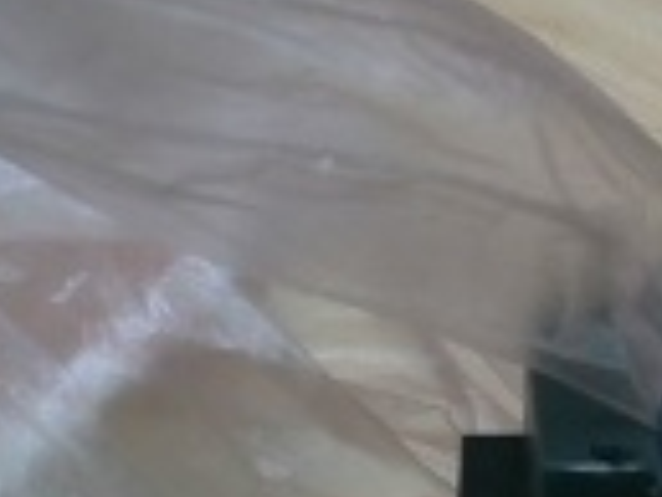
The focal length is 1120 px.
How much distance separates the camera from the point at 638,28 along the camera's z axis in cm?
35.0

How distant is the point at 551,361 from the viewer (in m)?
0.098

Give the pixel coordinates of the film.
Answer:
[74, 202]

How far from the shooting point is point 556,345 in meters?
0.102

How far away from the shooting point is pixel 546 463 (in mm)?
80
